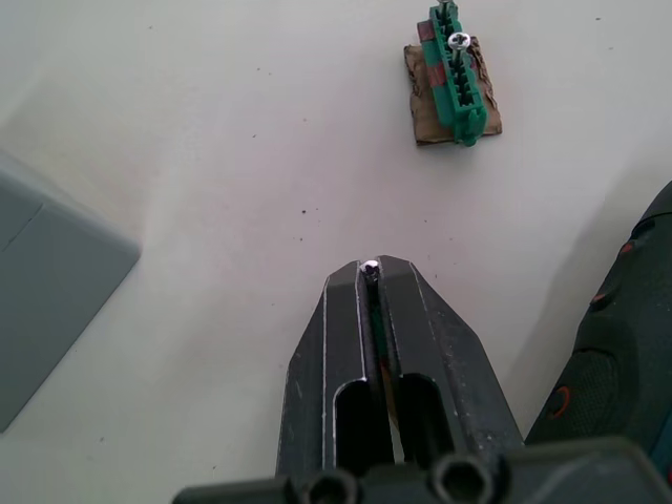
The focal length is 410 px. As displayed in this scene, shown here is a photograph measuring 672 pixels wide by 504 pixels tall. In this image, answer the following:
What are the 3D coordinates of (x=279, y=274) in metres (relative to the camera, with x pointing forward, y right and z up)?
(0.115, -0.016, -0.007)

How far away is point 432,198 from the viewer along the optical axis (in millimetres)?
119

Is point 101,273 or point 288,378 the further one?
point 101,273

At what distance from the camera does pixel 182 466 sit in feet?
0.325

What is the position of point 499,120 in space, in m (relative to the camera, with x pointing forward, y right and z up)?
(0.123, 0.049, 0.039)

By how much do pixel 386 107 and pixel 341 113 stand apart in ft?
0.048

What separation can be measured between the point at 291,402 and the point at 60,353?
0.281 ft

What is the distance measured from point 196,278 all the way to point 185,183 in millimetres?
33

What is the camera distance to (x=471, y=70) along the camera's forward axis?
11.7 centimetres

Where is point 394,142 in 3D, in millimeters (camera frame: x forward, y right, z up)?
(128, 18, 33)

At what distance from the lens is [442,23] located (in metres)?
0.123

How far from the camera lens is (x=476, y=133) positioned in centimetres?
11.8

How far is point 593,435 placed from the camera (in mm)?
72

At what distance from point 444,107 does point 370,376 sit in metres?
0.085

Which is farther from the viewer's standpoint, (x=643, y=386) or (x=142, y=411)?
(x=142, y=411)

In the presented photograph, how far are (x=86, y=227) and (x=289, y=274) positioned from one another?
5.3 cm

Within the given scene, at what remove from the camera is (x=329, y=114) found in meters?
0.134

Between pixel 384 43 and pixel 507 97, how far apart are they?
0.046m

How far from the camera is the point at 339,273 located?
9.4 centimetres

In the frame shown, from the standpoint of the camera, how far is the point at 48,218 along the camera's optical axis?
0.097 metres

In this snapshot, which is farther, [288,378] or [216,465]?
[216,465]
